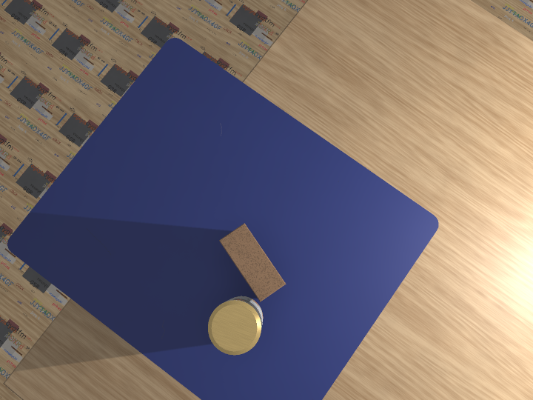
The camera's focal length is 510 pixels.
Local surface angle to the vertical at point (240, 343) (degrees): 90 deg
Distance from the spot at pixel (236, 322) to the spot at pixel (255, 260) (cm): 7 centimetres
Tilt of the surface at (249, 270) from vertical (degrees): 90 deg
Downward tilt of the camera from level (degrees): 81 deg
